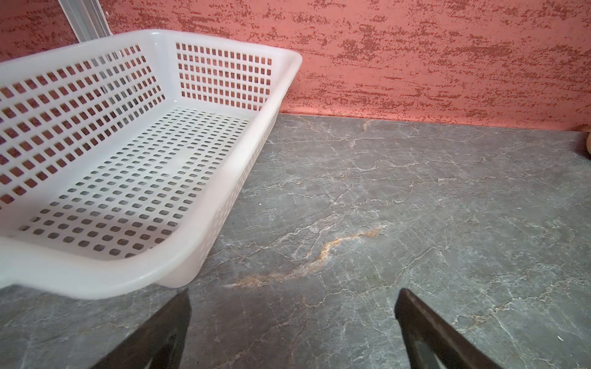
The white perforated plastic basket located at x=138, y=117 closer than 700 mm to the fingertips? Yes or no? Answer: yes
